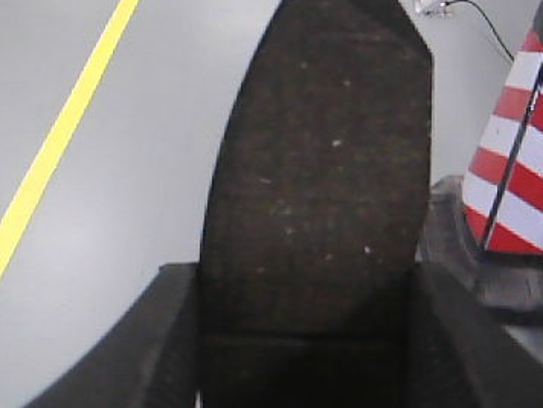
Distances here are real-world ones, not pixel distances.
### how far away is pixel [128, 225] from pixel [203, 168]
0.227 m

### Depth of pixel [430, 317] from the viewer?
0.106 m

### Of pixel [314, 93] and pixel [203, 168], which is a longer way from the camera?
Pixel [203, 168]

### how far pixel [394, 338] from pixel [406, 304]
0.006 m

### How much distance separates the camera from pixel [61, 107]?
1.844 m

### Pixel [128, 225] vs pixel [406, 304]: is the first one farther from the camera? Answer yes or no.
Yes

